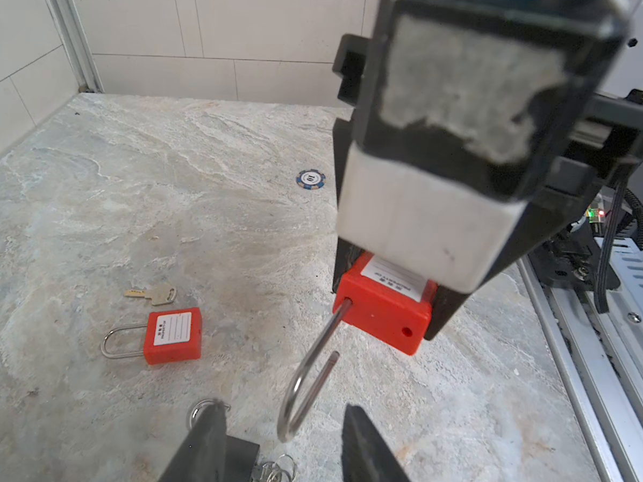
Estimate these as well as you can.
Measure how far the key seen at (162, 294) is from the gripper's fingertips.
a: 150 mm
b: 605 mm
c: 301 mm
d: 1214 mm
c

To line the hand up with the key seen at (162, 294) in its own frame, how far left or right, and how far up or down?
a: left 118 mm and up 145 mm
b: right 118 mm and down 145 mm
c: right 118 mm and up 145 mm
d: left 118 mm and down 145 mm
d

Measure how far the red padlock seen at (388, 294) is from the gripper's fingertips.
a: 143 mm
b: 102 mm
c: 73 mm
c

